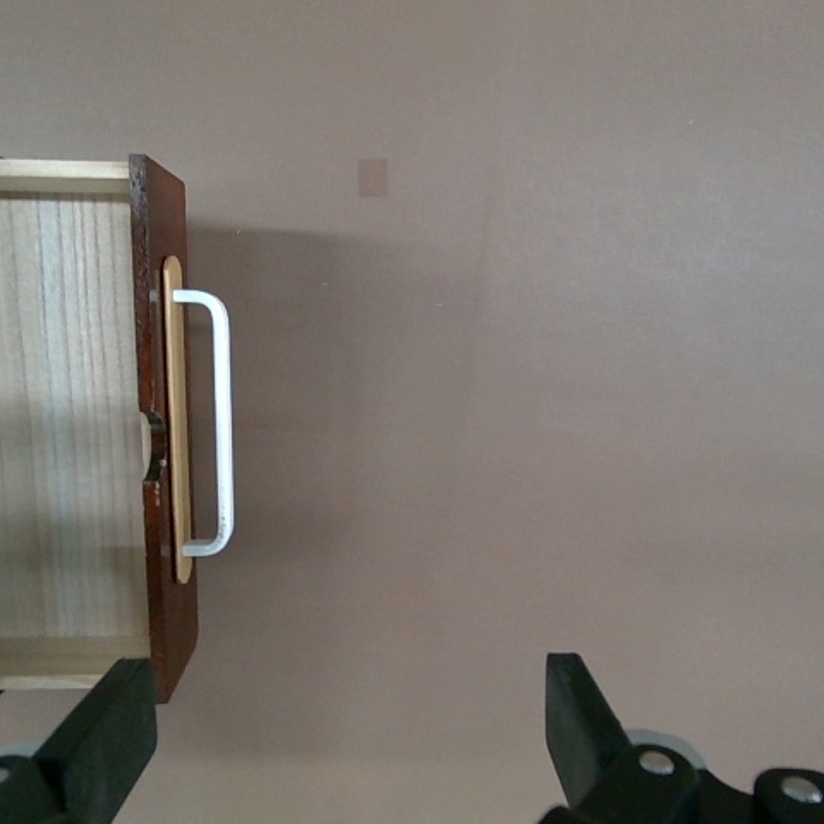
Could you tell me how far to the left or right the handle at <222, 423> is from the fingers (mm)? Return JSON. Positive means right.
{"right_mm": -95}
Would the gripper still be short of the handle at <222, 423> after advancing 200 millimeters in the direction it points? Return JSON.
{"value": true}
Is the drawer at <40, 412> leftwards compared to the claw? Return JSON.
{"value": true}
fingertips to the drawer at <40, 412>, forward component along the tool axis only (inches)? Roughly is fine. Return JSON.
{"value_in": 11}
